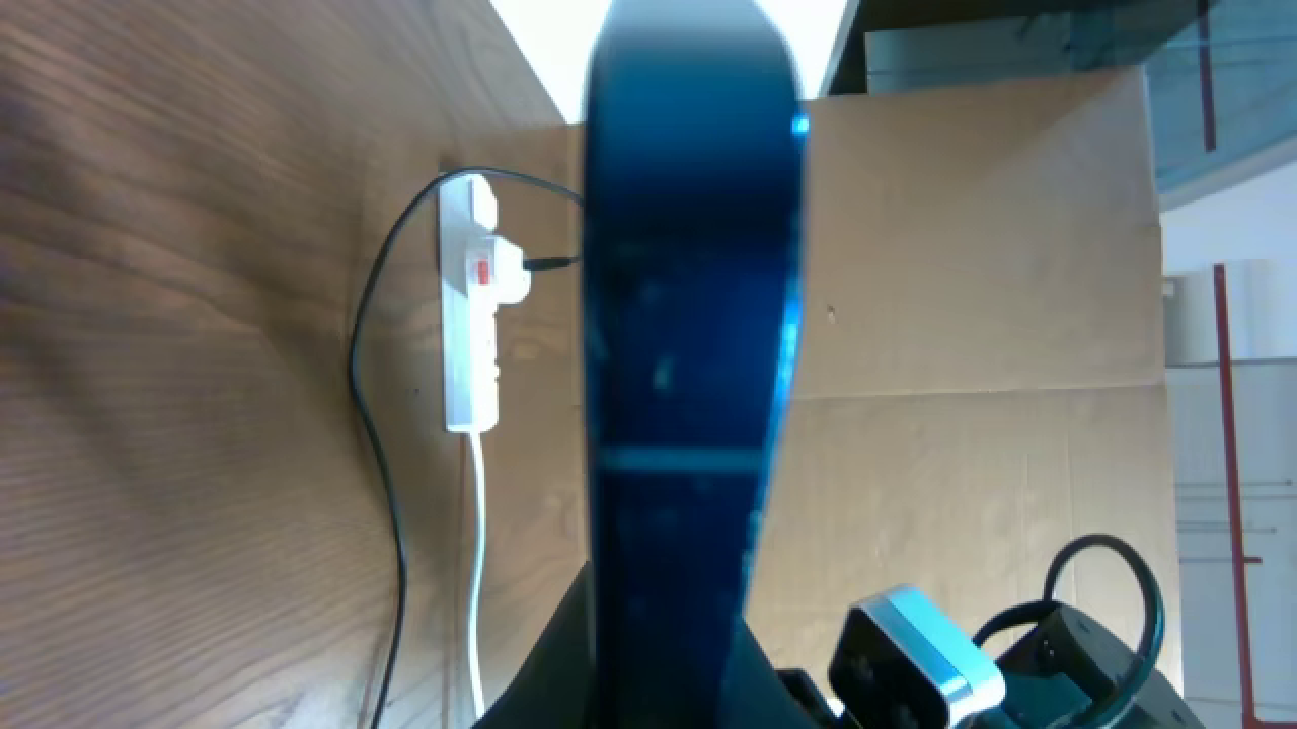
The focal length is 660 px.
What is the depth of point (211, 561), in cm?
27.9
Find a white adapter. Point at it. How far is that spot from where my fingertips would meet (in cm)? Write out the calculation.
Where the fingertips would meet: pixel (646, 598), depth ≈ 9.5 cm
White adapter: pixel (483, 274), depth ≈ 49.2 cm
Ahead = object depth − fingertip depth = 49.2 − 9.5 = 39.7 cm
Right of the fingertips ≈ -12.6 cm
Down from the fingertips ≈ -10.2 cm
Straight-line distance = √(ahead² + right² + down²) = √(39.7² + (-12.6)² + (-10.2)²) = 42.9 cm
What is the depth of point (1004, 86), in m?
0.858
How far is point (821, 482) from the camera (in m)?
0.902
